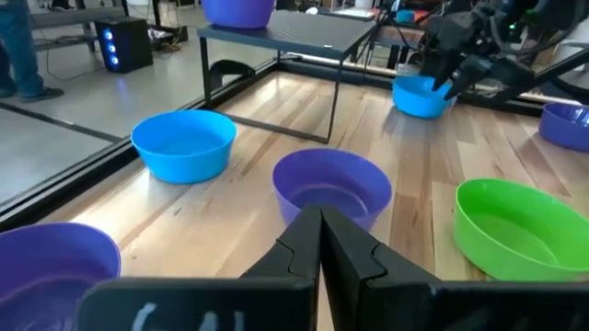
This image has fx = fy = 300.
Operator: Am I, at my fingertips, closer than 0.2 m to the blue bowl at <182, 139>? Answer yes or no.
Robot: no
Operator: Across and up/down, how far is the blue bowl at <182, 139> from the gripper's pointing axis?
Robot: left: 0.162 m, then down: 0.041 m
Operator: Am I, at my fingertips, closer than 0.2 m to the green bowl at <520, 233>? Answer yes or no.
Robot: no
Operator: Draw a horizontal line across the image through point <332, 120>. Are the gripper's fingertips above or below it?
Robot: below
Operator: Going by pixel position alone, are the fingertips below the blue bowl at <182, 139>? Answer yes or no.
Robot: yes
